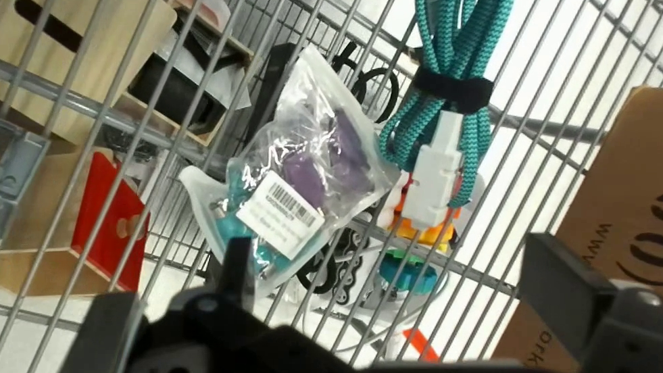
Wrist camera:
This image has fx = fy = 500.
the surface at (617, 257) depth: 0.372 m.
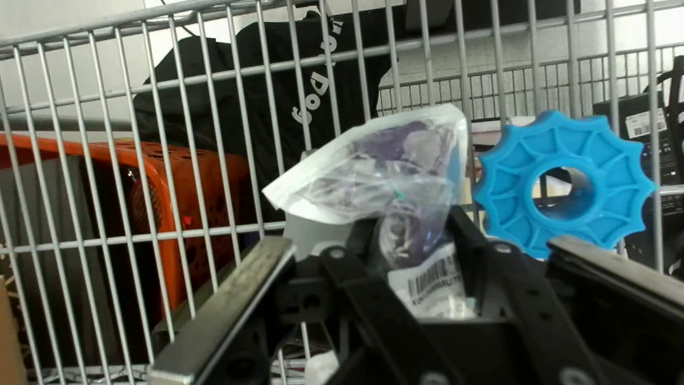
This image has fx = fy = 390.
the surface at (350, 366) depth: 0.083 m.
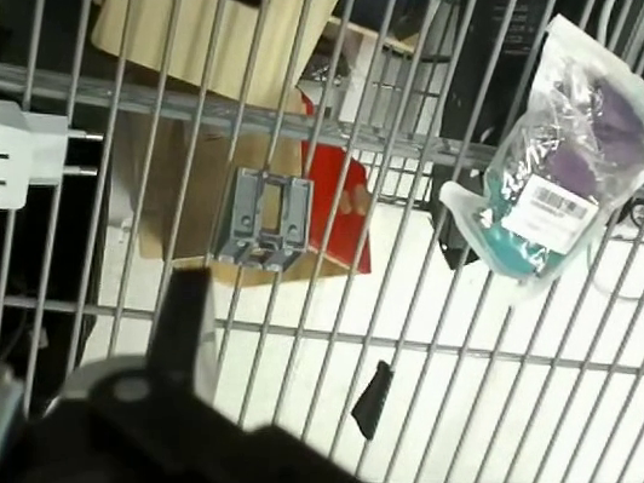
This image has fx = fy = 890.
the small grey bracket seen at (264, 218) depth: 0.458 m.
